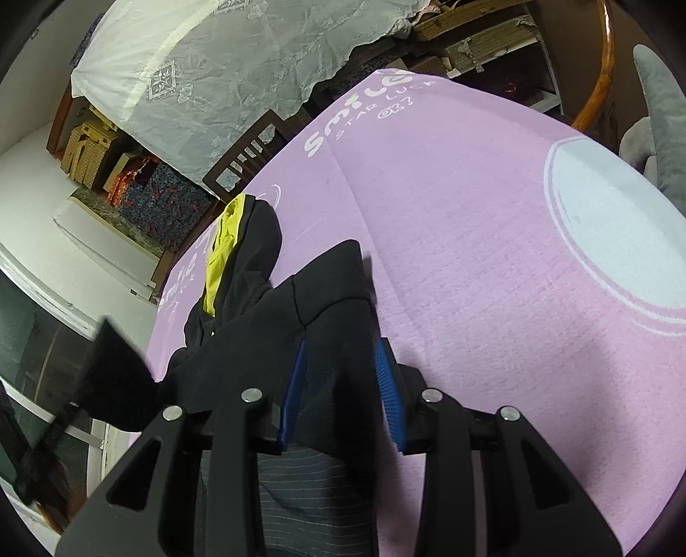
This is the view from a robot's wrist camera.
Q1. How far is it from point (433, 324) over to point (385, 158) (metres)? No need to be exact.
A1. 0.21

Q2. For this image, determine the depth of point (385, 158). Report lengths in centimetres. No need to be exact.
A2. 27

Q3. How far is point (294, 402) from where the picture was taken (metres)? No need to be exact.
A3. 0.08

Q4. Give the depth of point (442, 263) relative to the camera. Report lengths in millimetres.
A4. 159

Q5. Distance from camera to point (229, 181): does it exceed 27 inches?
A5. yes

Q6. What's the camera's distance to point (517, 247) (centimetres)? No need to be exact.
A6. 13

